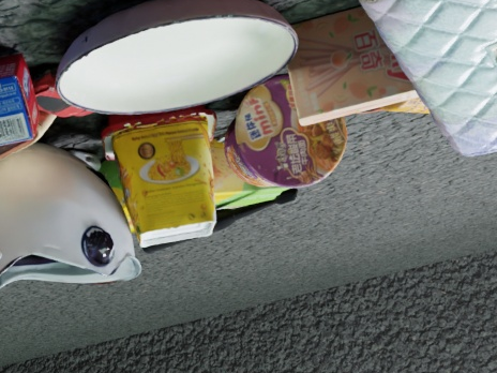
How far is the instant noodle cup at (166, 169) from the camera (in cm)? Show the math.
Edge pixels: (159, 114), (159, 245)
Physical size across the view ≈ 13.1 cm
Size in pixels = 245 - 114 = 131 px
Focal length ≈ 980 px
Distance = focal length × physical size / size in pixels = 980 × 13.1 / 131 = 98.0 cm
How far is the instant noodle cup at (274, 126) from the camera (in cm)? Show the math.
Edge pixels: (224, 137), (347, 137)
Physical size across the view ≈ 12.3 cm
Size in pixels = 347 - 224 = 123 px
Distance = focal length × physical size / size in pixels = 980 × 12.3 / 123 = 98.0 cm
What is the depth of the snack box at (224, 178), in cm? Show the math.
Edge pixels: (99, 169), (294, 197)
Physical size across the view ≈ 23.3 cm
Size in pixels = √((294 - 99)² + (197 - 169)²) = 197 px
Distance = focal length × physical size / size in pixels = 980 × 23.3 / 197 = 115.9 cm
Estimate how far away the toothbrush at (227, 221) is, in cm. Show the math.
Edge pixels: (146, 250), (295, 189)
Physical size across the view ≈ 18.8 cm
Size in pixels = √((295 - 146)² + (250 - 189)²) = 161 px
Distance = focal length × physical size / size in pixels = 980 × 18.8 / 161 = 114.4 cm
